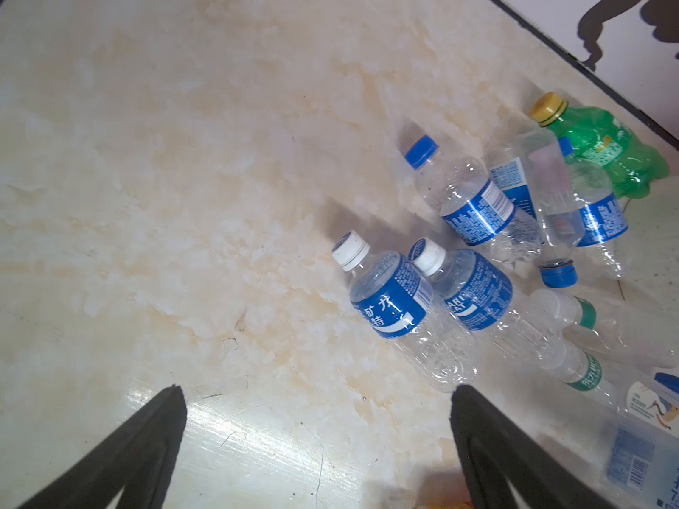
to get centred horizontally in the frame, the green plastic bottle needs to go left.
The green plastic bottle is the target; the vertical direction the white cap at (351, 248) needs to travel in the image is up.
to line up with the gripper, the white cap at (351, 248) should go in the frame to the left.
